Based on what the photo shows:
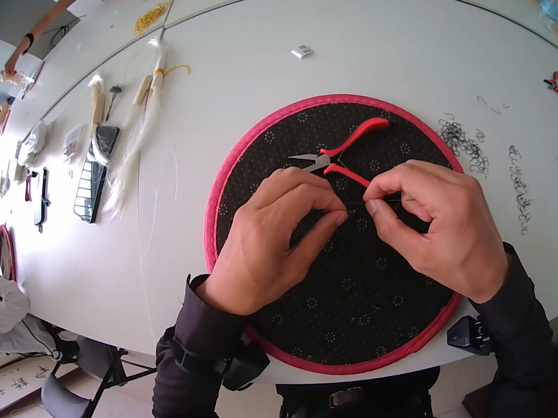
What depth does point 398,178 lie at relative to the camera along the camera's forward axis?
0.487 ft

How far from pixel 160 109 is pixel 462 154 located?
403 millimetres

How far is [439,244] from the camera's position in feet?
0.445

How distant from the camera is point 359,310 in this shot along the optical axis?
21.9 cm

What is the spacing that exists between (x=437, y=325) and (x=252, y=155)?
27.3 cm

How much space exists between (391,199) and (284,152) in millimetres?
123

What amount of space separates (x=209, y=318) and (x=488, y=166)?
348 millimetres

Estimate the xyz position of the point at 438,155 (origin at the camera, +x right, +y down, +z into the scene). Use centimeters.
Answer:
(17.0, -6.2, 21.6)

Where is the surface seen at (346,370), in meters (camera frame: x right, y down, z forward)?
(0.071, 0.170, 0.209)

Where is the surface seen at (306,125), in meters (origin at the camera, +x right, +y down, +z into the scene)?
(0.029, -0.090, 0.250)

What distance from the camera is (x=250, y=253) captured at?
15.8 centimetres

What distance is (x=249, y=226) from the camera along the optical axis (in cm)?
16.0

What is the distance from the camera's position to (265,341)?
0.229 m

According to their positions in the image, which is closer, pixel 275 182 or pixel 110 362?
pixel 275 182

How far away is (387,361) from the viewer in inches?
7.96

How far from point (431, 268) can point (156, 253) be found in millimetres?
305

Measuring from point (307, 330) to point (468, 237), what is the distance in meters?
0.177

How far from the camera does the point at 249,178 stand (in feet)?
0.835

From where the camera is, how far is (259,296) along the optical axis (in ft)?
0.573

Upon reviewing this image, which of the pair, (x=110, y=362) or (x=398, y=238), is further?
(x=110, y=362)
